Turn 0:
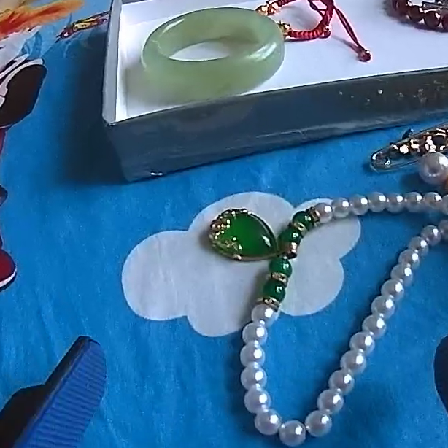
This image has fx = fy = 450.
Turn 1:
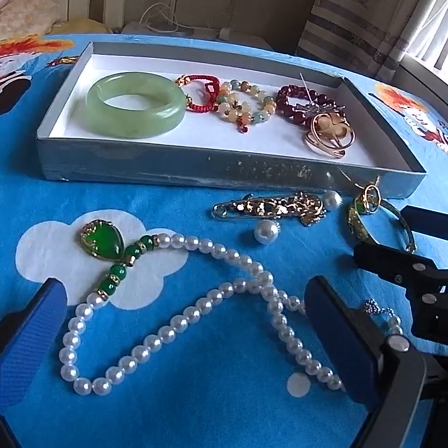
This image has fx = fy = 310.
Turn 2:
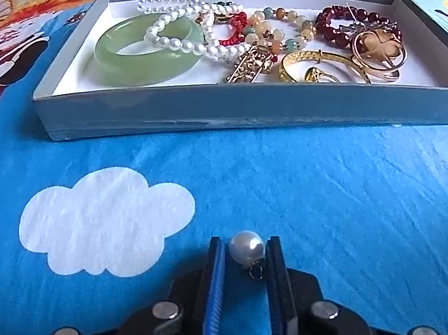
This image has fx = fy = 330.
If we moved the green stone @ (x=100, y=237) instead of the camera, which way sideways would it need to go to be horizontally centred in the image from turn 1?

right

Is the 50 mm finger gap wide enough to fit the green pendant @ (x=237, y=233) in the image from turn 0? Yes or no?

yes

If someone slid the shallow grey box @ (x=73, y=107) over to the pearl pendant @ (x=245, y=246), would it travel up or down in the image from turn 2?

down

